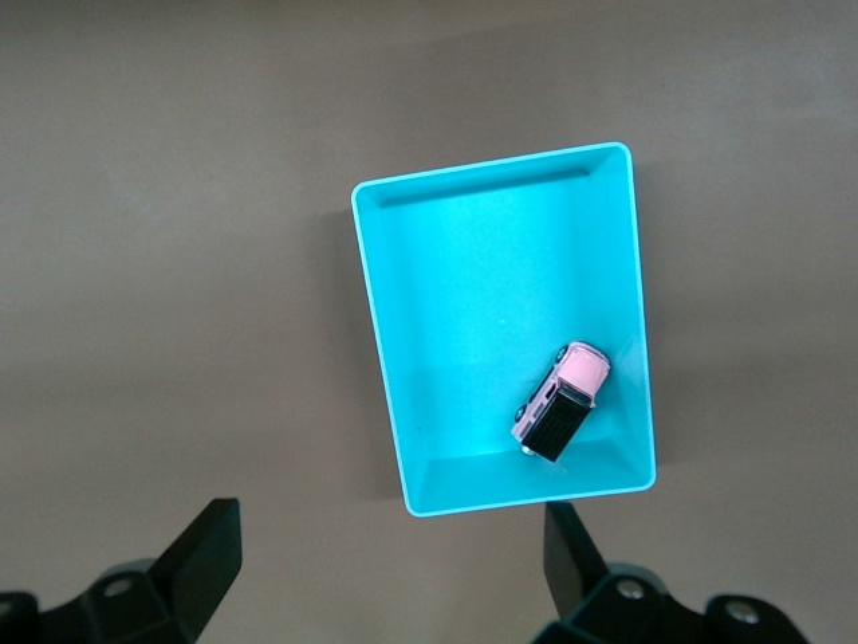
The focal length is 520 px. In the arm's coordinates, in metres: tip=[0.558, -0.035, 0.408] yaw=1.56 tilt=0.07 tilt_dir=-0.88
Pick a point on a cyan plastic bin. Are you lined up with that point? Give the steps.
Cyan plastic bin: pixel (504, 260)
Where the gripper would land: (440, 315)
Gap right in the image: about 0.070 m
Gap up in the image: about 0.061 m
Image right, in the arm's axes = (cos(yaw), sin(yaw)) = (cos(1.56), sin(1.56)) = (0.011, 1.000)
Image up, in the arm's axes = (-sin(yaw), cos(yaw)) = (-1.000, 0.011)
Move = gap right * image right + gap up * image up = 0.070 * (0.011, 1.000) + 0.061 * (-1.000, 0.011) = (-0.060, 0.071) m
Goal = tip + move = (0.558, -0.035) + (-0.060, 0.071) = (0.498, 0.036) m
Distance to move = sqrt((-0.060)^2 + 0.071^2) = 0.093 m
Lined up (within 0.02 m)? 0.093 >= 0.02, so no
